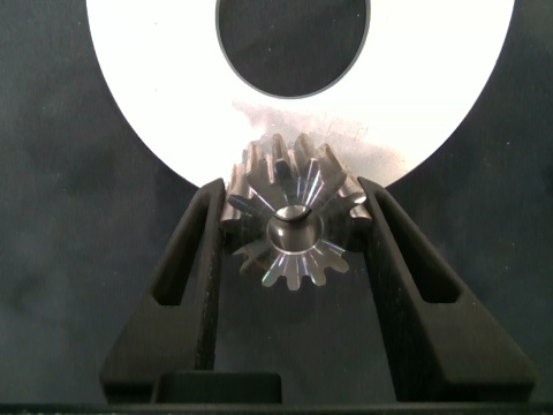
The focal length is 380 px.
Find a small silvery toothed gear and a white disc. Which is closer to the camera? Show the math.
Small silvery toothed gear: at (293, 208), depth ≈ 10.5 cm
White disc: at (393, 108), depth ≈ 13.0 cm
Comparison: 10.5 < 13.0
Closer: small silvery toothed gear
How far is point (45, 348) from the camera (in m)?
0.202
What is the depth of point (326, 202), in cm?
10.4
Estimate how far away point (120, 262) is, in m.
0.174
